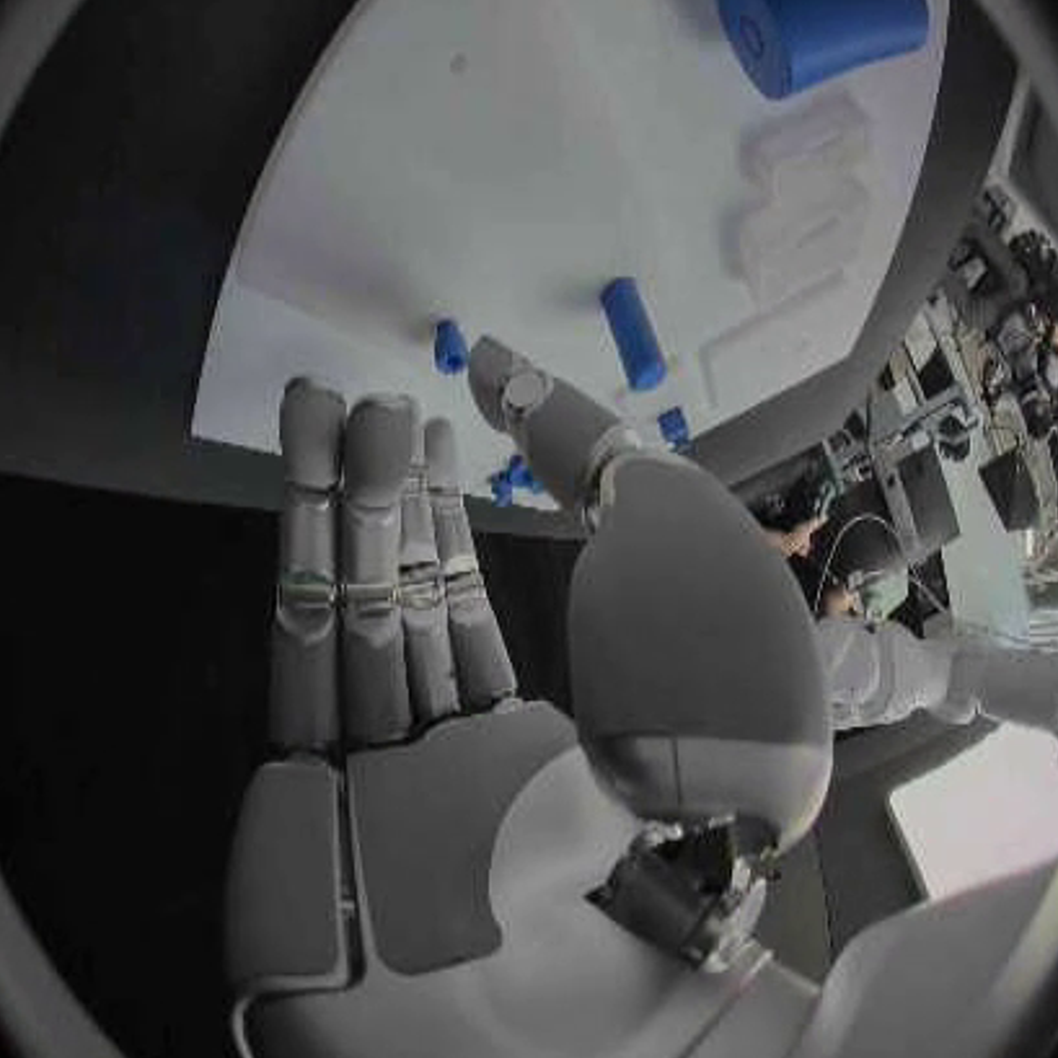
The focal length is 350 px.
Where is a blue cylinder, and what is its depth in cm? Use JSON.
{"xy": [624, 311], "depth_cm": 13.2}
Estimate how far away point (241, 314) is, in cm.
10.4
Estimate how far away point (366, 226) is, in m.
0.10
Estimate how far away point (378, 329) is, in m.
0.14
